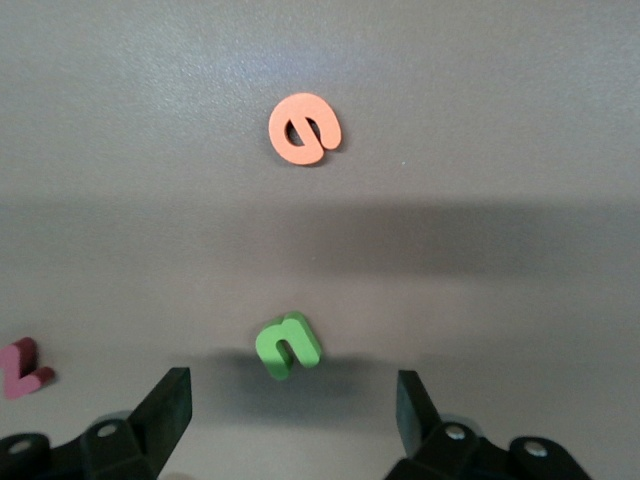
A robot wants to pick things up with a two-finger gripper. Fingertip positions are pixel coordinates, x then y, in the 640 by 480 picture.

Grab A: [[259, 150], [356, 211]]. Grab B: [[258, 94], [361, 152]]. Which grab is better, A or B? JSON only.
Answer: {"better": "B", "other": "slips"}

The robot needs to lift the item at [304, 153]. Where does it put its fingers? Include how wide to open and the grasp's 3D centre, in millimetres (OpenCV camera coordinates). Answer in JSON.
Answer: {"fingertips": [[279, 187], [331, 68]], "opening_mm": 48, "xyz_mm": [-7, -42, 147]}

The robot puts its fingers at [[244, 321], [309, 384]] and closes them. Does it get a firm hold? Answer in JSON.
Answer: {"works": true}

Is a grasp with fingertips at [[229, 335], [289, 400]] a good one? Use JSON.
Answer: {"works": false, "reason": "slips"}

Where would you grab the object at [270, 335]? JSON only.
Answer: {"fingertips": [[241, 360], [337, 323]]}

